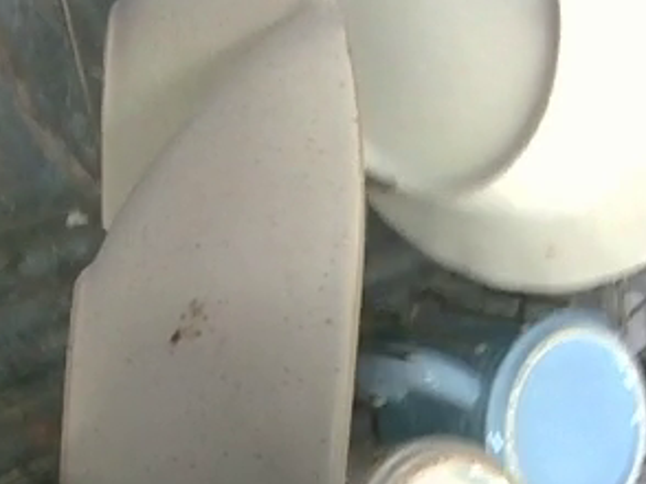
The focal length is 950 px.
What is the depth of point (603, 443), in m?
0.427
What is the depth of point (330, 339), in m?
0.120
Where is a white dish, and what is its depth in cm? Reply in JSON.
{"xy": [559, 51], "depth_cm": 27.0}
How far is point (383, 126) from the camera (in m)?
0.337
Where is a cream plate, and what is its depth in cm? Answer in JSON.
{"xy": [205, 357], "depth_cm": 12.3}
